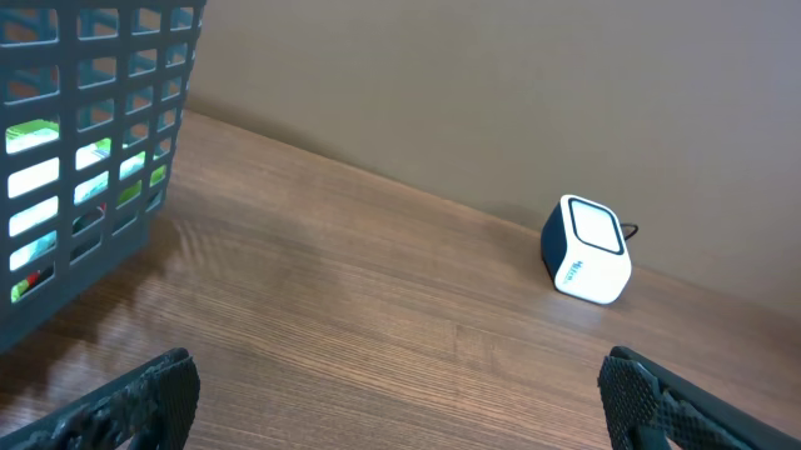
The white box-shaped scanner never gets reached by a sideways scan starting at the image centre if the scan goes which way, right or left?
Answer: left
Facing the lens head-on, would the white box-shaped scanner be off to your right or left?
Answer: left
